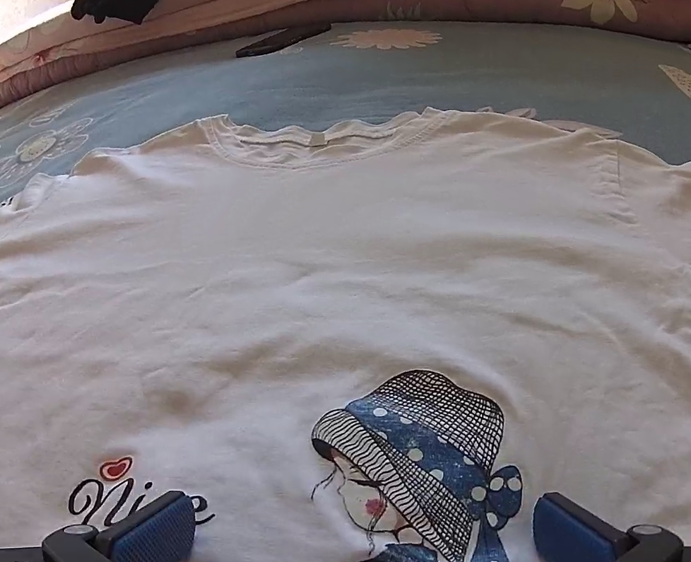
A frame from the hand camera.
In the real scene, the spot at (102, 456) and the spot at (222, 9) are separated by 92.8 centimetres, point to point.
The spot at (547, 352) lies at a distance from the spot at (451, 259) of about 7.2 centimetres.
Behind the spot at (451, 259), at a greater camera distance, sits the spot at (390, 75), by 28.1 centimetres.
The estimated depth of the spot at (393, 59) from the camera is 57.6 centimetres.
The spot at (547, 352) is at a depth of 18.5 centimetres.
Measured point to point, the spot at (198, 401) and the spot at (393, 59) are 50.2 centimetres apart.
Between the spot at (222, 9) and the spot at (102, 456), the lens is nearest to the spot at (102, 456).
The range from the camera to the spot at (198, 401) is 19.3 centimetres.
